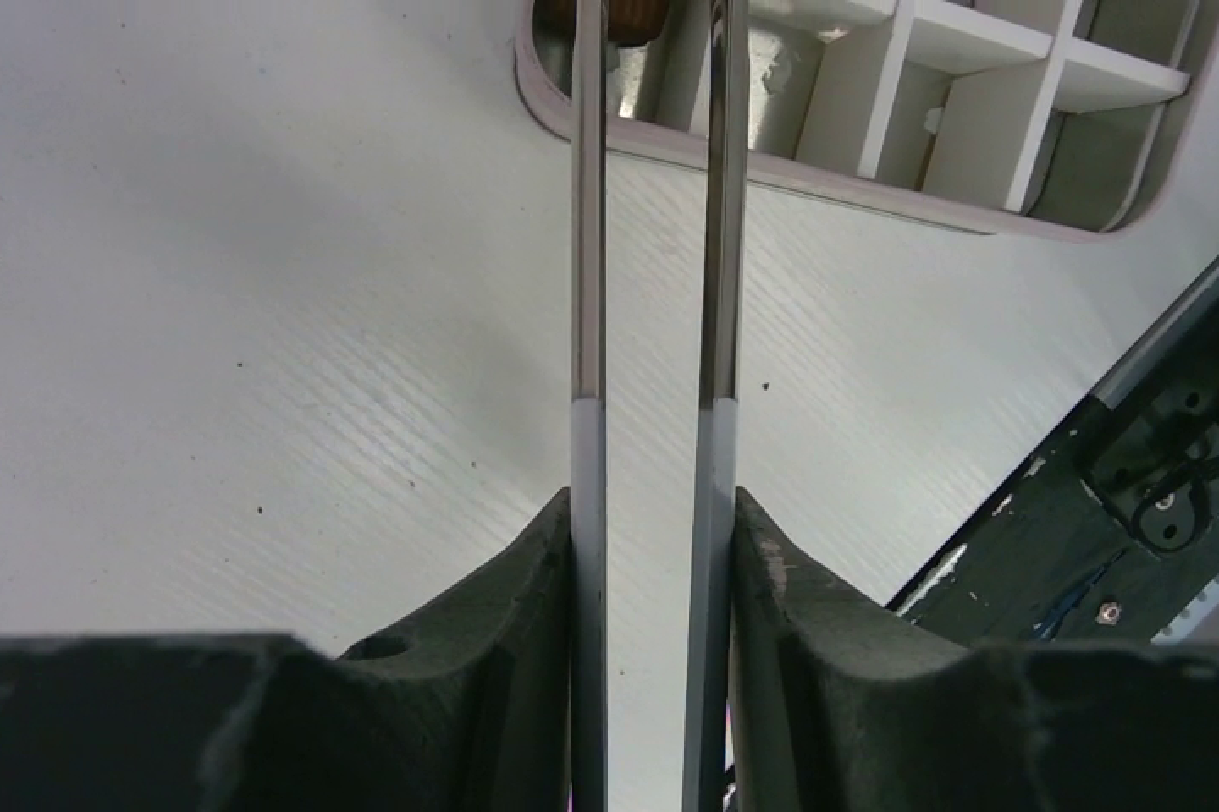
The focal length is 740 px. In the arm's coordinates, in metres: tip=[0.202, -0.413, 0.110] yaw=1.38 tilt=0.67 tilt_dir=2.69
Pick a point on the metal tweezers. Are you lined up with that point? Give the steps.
Metal tweezers: at (713, 515)
Where the gripper would land, going straight down: (598, 397)
Gap right in the picture ~ 0.003 m
Gap up in the picture ~ 0.010 m (as if seen from straight overhead; perspective puts the point's pixel below the landing spot)
Picture right, in the arm's axes = (cos(yaw), sin(yaw)) = (cos(1.38), sin(1.38)) = (0.190, 0.982)
Picture up, in the arm's axes = (-sin(yaw), cos(yaw)) = (-0.982, 0.190)
Move = gap right * picture right + gap up * picture up = 0.003 * (0.190, 0.982) + 0.010 * (-0.982, 0.190) = (-0.009, 0.005) m
Goal = tip + move = (0.202, -0.413) + (-0.009, 0.005) = (0.193, -0.408) m
Length of the move = sqrt((-0.009)**2 + 0.005**2) = 0.010 m
Lined up (within 0.02 m)? 0.010 < 0.02, so yes
